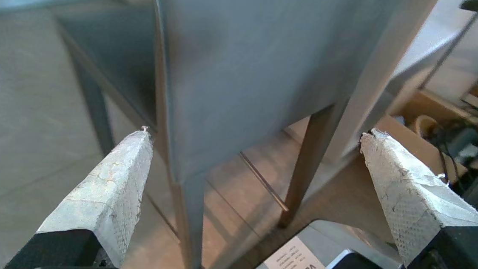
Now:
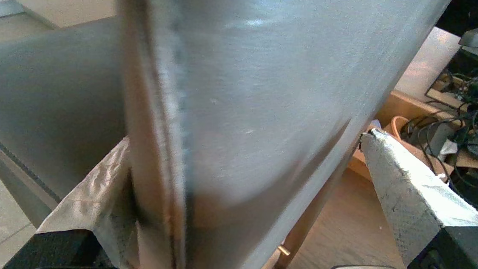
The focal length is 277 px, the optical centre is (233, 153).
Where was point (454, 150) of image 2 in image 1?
[475, 154]
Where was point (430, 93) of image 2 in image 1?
[467, 98]
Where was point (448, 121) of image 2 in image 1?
[476, 126]
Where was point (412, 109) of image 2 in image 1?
[443, 111]
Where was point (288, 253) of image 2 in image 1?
[287, 209]
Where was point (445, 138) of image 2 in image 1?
[468, 142]
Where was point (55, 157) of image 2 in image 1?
[122, 77]
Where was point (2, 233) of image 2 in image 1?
[74, 155]
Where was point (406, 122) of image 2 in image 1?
[434, 123]
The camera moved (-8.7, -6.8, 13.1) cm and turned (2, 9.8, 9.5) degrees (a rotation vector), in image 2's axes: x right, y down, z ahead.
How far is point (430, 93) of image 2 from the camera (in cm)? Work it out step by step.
Same point in image 1: (467, 98)
Lens distortion: small
With the camera's turn undone = (467, 98) rotated by (-2, -9.8, -9.5) degrees = (385, 84)
Parallax in x = 385 - 430 = -45 px
Pixels from centre = 385 - 233 = 152 px
Depth = (focal length × move right - pixels from centre × move ahead) / parallax = (277 × (-8.7) - 152 × 13.1) / (-45) = (-2409.9 - 1991.2) / (-45) = -4401.1 / (-45) = 97.8 cm
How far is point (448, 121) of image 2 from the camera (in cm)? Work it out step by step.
Same point in image 1: (476, 126)
Lens distortion: small
With the camera's turn undone = (476, 126) rotated by (-2, -9.8, -9.5) degrees = (396, 107)
Parallax in x = 396 - 448 = -52 px
Pixels from centre = 396 - 233 = 163 px
Depth = (focal length × move right - pixels from centre × move ahead) / parallax = (277 × (-8.7) - 163 × 13.1) / (-52) = (-2409.9 - 2135.3) / (-52) = -4545.2 / (-52) = 87.4 cm
